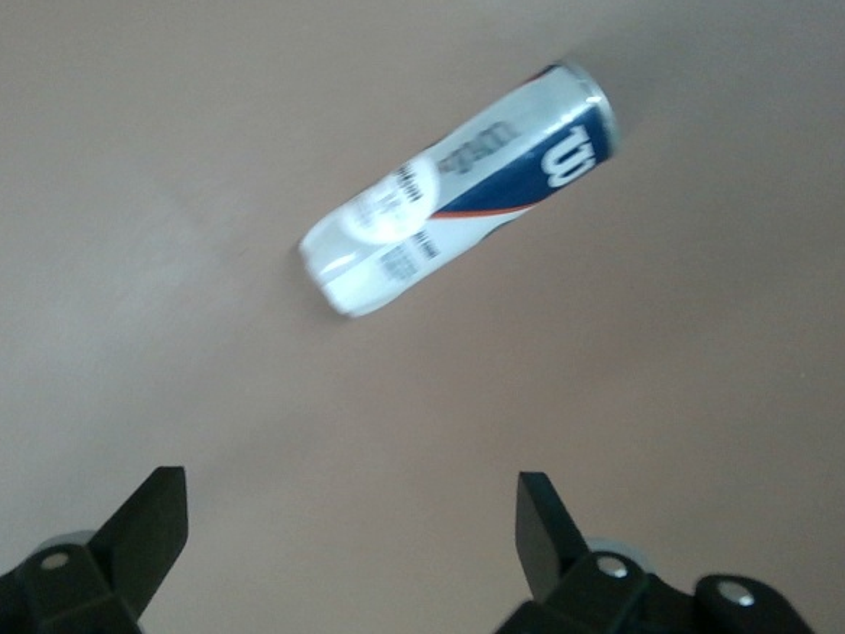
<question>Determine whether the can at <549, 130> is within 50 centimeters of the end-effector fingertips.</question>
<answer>yes</answer>
